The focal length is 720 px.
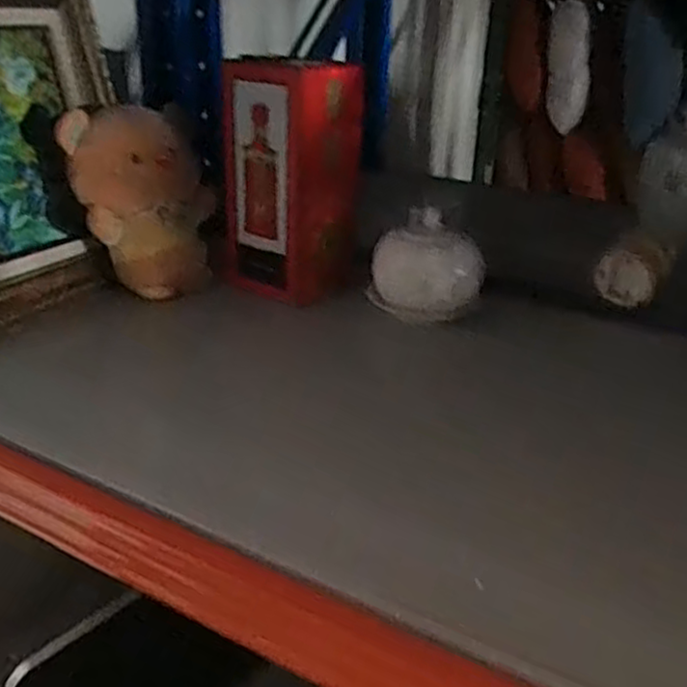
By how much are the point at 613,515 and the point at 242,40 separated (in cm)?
101.3

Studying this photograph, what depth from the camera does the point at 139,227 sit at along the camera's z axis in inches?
34.07

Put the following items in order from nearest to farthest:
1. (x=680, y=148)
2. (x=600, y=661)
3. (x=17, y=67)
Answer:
(x=17, y=67) → (x=600, y=661) → (x=680, y=148)

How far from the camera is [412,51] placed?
74.07 inches

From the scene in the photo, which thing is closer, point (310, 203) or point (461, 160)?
point (310, 203)

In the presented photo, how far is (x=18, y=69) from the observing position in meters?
0.850

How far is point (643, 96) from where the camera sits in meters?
2.148

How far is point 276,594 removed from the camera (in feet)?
3.473

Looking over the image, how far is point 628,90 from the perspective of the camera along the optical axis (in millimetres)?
2167

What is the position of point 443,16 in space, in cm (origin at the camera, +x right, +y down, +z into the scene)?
(28.3, -92.4, 203.4)

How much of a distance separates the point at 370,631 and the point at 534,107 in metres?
1.836

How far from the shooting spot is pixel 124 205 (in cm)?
85.4

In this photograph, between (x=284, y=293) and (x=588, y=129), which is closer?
(x=284, y=293)

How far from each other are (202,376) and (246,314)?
4.05 inches

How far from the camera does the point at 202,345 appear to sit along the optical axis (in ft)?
3.132

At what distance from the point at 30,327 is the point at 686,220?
91.8 cm

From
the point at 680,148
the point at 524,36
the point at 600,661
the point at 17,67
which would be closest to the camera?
the point at 17,67

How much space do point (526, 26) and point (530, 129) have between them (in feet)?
1.025

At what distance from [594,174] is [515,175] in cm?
25.9

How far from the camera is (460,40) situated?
7.099 feet

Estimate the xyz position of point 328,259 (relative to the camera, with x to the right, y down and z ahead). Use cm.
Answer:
(-1.9, -10.8, 92.3)

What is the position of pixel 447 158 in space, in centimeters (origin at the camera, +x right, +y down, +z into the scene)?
(32.5, -57.9, 225.1)

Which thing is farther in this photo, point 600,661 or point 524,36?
point 524,36
